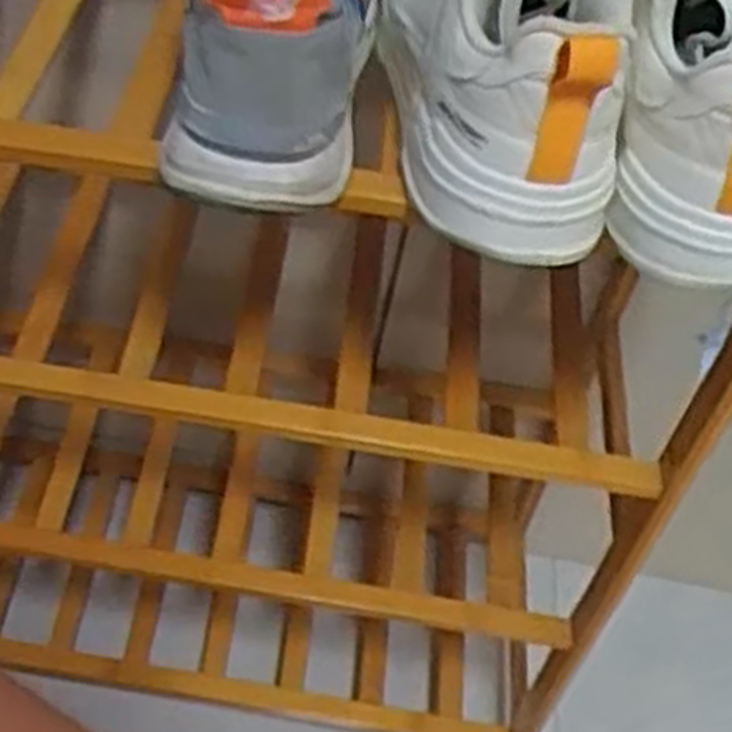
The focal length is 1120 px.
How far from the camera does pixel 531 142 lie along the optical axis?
49.0 centimetres

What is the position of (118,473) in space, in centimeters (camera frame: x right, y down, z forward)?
(-26.2, 11.3, 115.8)

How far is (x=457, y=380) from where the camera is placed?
79.4 cm

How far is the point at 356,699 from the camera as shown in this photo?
3.369ft

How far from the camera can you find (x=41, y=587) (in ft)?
3.514

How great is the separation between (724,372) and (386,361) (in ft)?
1.342

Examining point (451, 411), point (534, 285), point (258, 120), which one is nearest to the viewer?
point (258, 120)

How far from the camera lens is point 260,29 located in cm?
48.5

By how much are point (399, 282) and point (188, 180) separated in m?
0.454

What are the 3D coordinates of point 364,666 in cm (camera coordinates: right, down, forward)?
(-0.4, 27.7, 103.9)

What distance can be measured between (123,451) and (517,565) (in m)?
0.446

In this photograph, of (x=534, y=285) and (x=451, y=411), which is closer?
(x=451, y=411)

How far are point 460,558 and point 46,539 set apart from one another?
498 millimetres

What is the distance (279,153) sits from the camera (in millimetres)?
505

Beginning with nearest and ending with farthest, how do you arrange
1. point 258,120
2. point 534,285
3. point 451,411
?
1. point 258,120
2. point 451,411
3. point 534,285

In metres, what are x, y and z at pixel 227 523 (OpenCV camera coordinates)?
(-0.111, 0.125, 0.883)

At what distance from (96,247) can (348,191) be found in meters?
0.420

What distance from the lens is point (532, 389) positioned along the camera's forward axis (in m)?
0.998

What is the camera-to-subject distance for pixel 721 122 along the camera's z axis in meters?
0.490

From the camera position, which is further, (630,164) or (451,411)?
(451,411)

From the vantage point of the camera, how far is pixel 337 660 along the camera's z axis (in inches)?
41.30

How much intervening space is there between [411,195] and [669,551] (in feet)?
2.364
